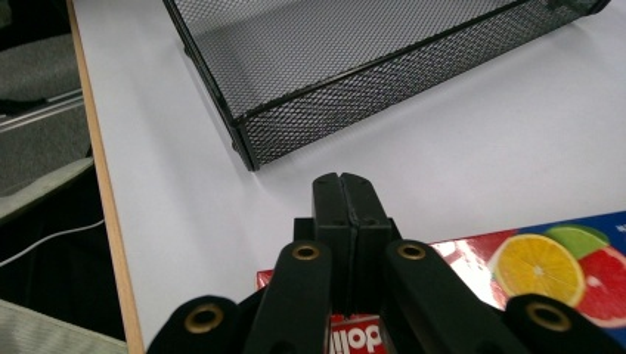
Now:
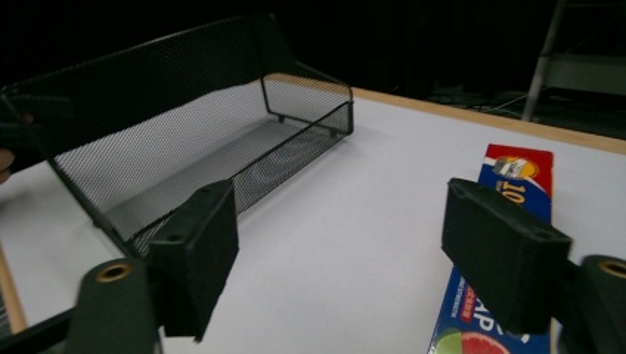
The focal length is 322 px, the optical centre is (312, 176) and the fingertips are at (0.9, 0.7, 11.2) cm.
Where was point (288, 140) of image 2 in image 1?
[503, 10]
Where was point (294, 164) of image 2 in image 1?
[489, 49]
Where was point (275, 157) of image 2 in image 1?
[473, 33]
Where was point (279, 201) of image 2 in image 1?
[445, 100]
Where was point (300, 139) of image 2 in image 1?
[518, 11]
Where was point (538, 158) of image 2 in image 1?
out of view
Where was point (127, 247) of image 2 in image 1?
[237, 127]
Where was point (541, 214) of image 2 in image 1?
out of view
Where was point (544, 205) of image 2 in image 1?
out of view
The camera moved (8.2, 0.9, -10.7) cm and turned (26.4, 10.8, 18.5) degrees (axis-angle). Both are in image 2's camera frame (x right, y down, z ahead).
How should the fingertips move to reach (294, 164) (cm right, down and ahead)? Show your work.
Same point in image 1: (489, 49)
Lens distortion: small
Without the rotation = (489, 49) rotated by (-26.4, -10.8, -18.5) degrees = (386, 172)
Parallax in x = 386 - 294 = 92 px
Pixels from centre = 386 - 312 = 74 px
Depth = (focal length × move right - pixels from centre × move ahead) / parallax = (322 × 8.2 - 74 × (-10.7)) / 92 = (2640.4 - (-791.8)) / 92 = 3432.2 / 92 = 37.3 cm
Right of the camera = (x - centre x) × depth / focal length = (294 - 312) × 37.3 / 322 = -2.1 cm
Down from the camera = (y - centre y) × depth / focal length = (164 - 176) × 37.3 / 322 = -1.4 cm
From the fingertips = (right, down, depth) - fingertips = (-2.1, -1.4, 37.3) - (0.9, 0.7, 11.2) = (-3.0, -2.1, 26.1) cm
If I closed now, would that point be between the fingertips? no
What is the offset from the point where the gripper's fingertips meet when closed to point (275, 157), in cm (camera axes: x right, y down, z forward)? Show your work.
Same point in image 1: (473, 33)
Lens distortion: small
Without the rotation = (473, 33) rotated by (-26.4, -10.8, -18.5) degrees = (368, 164)
Parallax in x = 368 - 275 = 93 px
Pixels from centre = 368 - 312 = 56 px
Depth = (focal length × move right - pixels from centre × move ahead) / parallax = (322 × 8.2 - 56 × (-10.7)) / 93 = (2640.4 - (-599.2)) / 93 = 3239.6 / 93 = 34.8 cm
Right of the camera = (x - centre x) × depth / focal length = (275 - 312) × 34.8 / 322 = -4.0 cm
Down from the camera = (y - centre y) × depth / focal length = (157 - 176) × 34.8 / 322 = -2.1 cm
From the fingertips = (right, down, depth) - fingertips = (-4.0, -2.1, 34.8) - (0.9, 0.7, 11.2) = (-4.9, -2.8, 23.6) cm
If I closed now, would that point be between the fingertips? no
